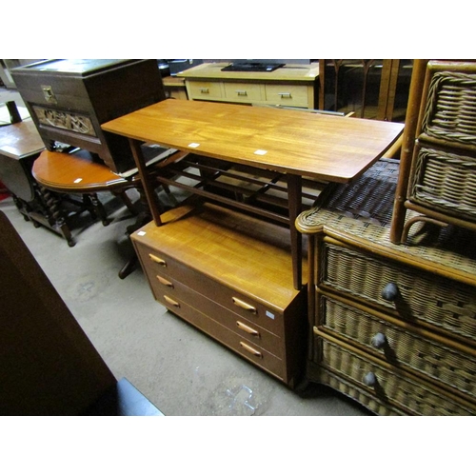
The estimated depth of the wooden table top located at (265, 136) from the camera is 164.8cm.
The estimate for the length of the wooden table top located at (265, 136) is 107.8cm.
